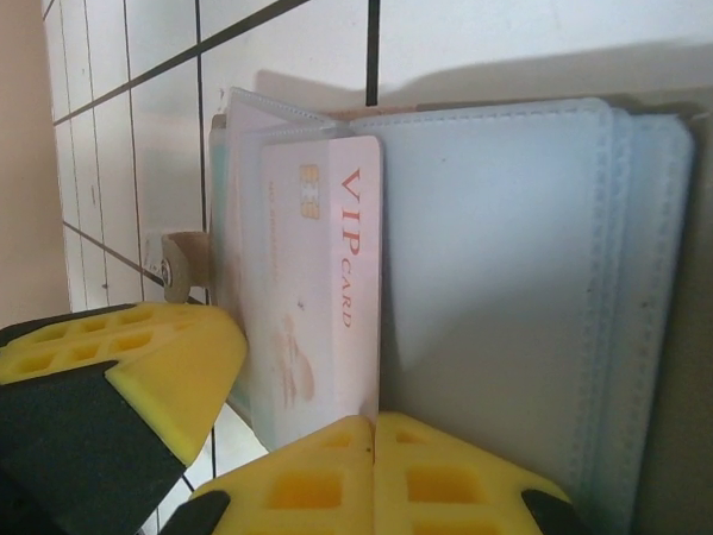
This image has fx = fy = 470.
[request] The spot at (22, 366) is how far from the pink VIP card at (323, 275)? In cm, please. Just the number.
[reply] 8.8
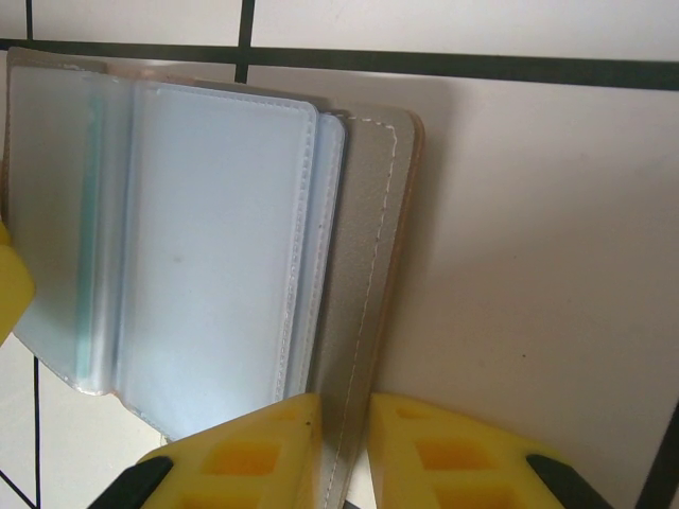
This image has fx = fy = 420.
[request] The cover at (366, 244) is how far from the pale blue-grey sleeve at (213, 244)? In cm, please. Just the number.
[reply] 3.9
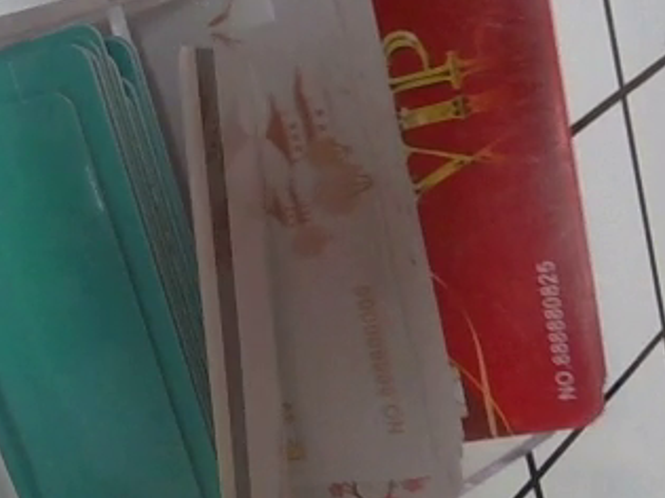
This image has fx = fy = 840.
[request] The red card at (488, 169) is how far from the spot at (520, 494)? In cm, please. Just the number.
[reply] 17.1
